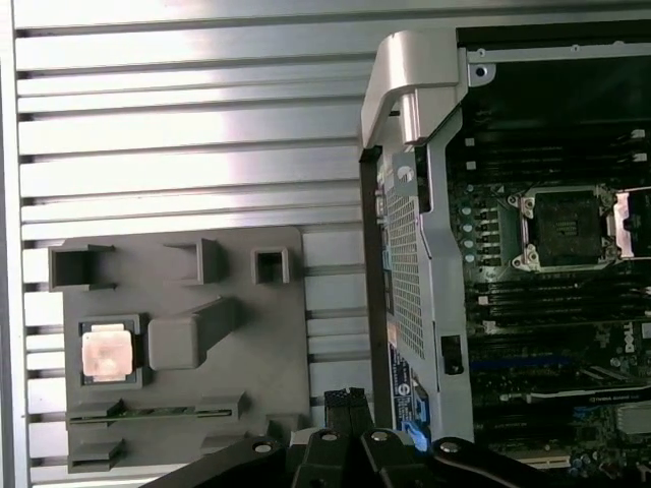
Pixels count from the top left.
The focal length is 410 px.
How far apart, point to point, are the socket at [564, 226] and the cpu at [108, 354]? ~41.4 cm
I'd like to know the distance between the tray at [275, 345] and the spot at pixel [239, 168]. About 16.6 cm.
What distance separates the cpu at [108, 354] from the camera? 34.7 cm.
